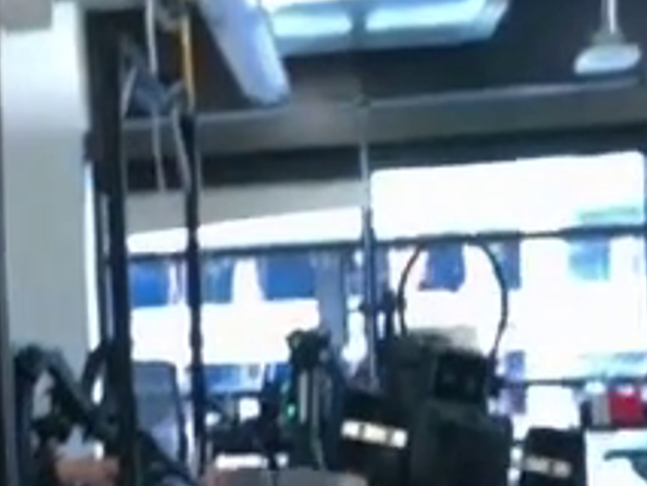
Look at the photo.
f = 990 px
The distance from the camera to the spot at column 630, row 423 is 3.936 metres.
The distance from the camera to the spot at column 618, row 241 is 4.217 metres.
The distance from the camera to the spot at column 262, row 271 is 4.223 metres.
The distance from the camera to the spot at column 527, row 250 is 4.243 metres.
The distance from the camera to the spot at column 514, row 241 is 4.256 metres.
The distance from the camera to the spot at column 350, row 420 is 0.753 metres.
